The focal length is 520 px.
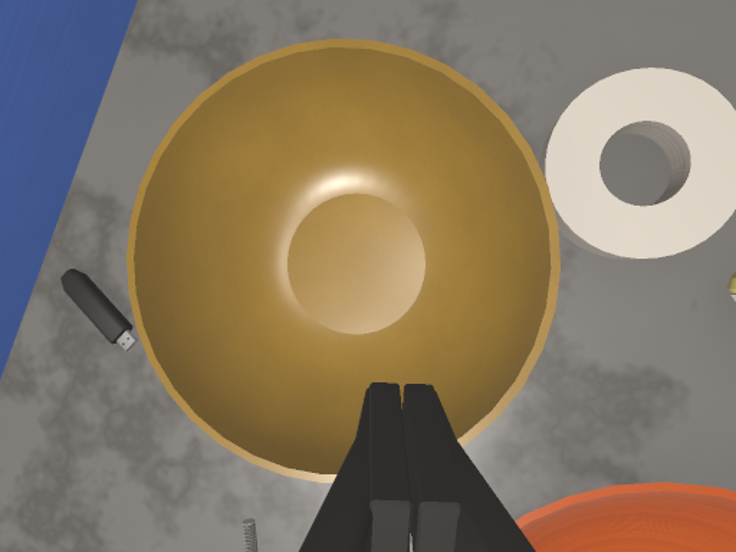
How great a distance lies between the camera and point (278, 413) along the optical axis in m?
0.209

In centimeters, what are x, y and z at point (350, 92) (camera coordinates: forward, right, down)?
(20.2, -0.7, -7.2)

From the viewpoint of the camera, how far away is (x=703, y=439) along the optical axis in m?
0.209

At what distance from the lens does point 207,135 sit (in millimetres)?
202

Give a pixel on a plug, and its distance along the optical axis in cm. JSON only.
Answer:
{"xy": [98, 308], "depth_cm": 24.6}

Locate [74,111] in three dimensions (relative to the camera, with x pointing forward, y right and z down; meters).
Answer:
(0.696, -0.396, -0.222)

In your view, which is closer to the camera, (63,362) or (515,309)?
(515,309)

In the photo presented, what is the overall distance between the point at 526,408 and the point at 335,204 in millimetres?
121

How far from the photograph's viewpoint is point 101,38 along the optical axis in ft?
2.264

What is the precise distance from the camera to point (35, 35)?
1.973ft

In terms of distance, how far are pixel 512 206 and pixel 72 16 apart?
2.225ft

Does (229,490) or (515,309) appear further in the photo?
(229,490)

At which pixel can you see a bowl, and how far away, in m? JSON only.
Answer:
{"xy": [339, 250], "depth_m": 0.230}

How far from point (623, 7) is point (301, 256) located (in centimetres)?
17.0

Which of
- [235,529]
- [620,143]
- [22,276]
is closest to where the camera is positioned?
[620,143]

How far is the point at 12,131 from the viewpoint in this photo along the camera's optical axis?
0.623 meters

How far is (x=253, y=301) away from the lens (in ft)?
0.758

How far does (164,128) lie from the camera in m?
0.248

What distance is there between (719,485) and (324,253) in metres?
0.188
